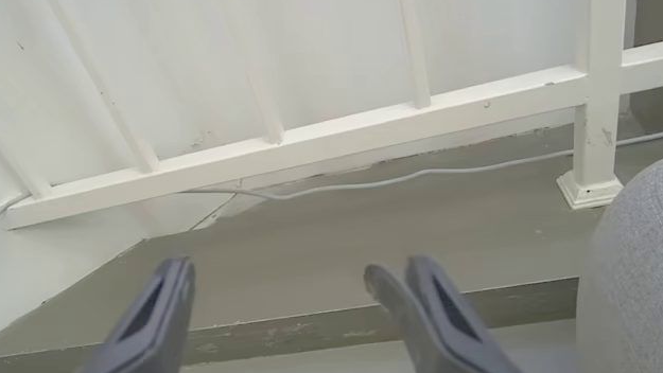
How much more distant from the viewpoint is the point at (x=185, y=240) than the point at (x=400, y=241)?
0.164 meters
How much more distant from the viewpoint is the point at (x=301, y=18) than the point at (x=581, y=237)?
0.196 meters
Can you tell how far the point at (x=553, y=137) is from the camera?
0.852 meters
How far into the scene is the point at (x=269, y=214), counting from the camera?
0.895 meters
Find the distance between the point at (x=440, y=9) and the camera.
0.853 meters
